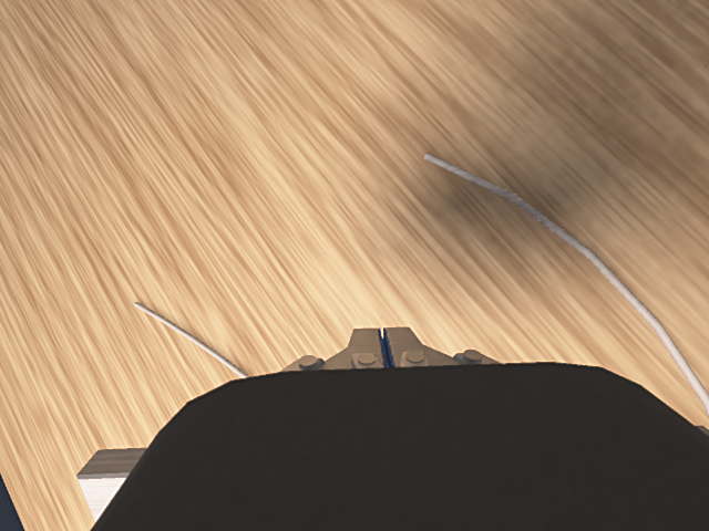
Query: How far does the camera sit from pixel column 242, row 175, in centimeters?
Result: 19.6
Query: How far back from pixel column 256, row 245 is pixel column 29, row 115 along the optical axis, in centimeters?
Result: 6.6
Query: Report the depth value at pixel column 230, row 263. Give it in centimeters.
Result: 19.9
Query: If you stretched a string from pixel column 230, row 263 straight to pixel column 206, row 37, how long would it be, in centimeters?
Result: 15.1
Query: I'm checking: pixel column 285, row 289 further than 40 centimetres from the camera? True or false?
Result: false
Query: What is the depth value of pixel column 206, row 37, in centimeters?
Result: 20.4
